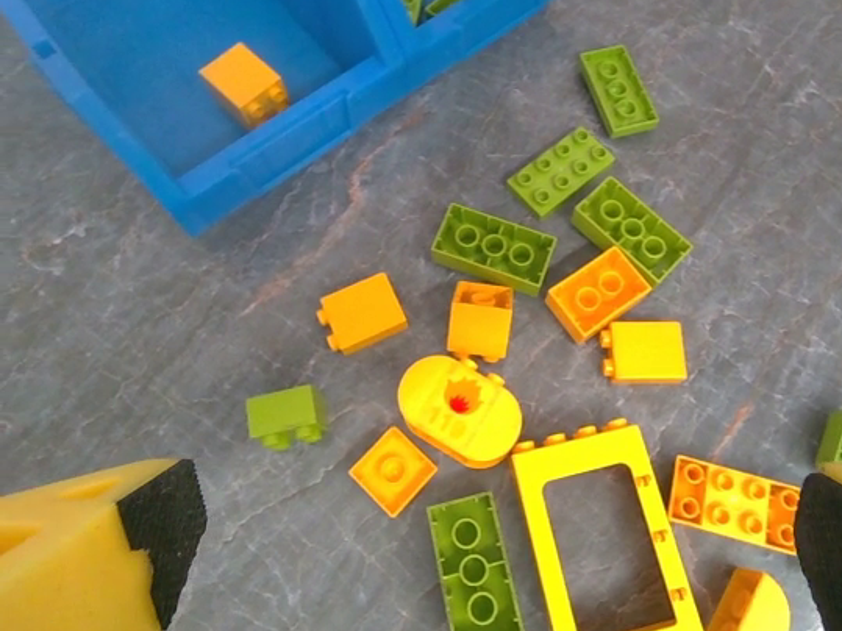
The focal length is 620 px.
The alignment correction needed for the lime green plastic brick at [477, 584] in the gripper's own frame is 1.0 cm left and 18.2 cm down.
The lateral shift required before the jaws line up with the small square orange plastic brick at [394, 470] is 5.3 cm left.
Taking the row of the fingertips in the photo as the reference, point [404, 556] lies below it.
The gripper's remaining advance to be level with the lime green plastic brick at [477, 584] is 11.8 cm.
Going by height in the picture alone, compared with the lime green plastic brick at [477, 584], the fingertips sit higher.
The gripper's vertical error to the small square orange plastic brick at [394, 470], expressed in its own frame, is 15.5 cm down.
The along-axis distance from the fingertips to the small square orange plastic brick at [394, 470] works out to 16.0 cm.
